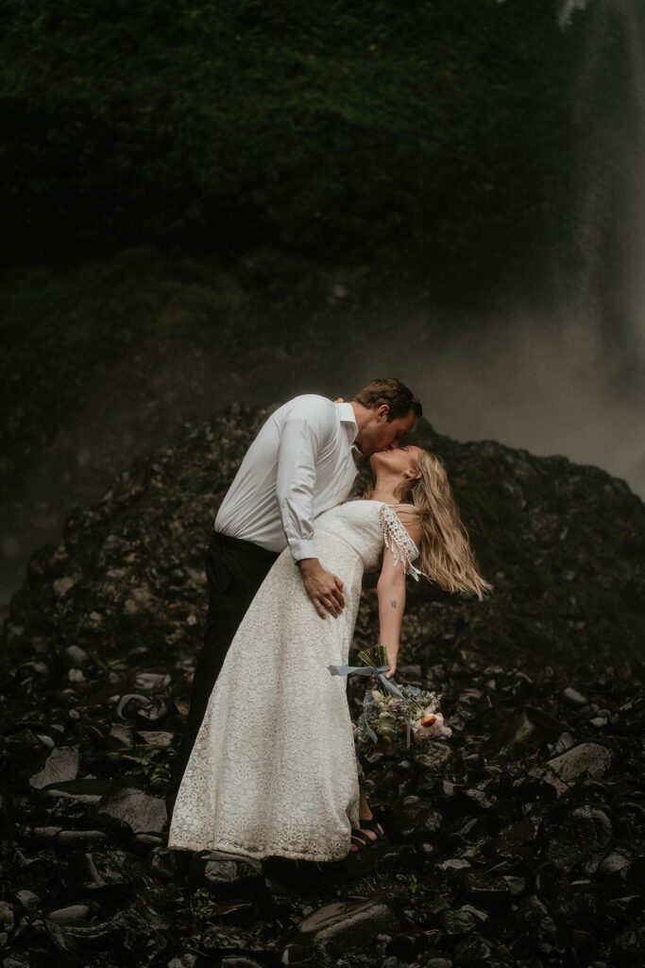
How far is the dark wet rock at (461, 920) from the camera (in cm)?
400.4
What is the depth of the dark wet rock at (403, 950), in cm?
388.9
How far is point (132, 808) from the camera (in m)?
5.121
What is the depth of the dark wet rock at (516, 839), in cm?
482.8
